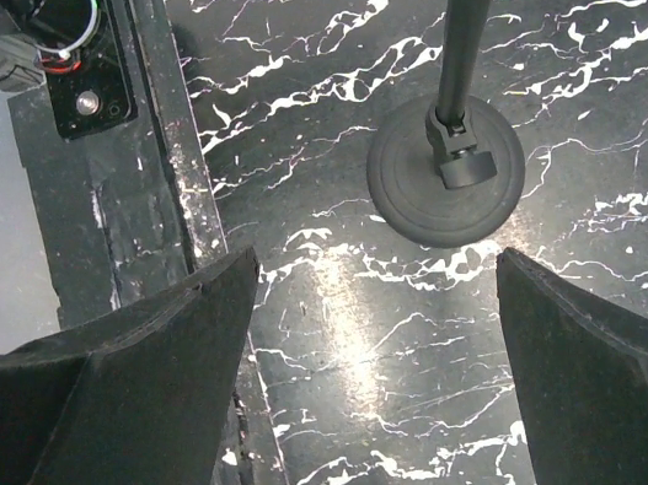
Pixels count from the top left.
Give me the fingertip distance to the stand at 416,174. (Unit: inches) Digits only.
8.7
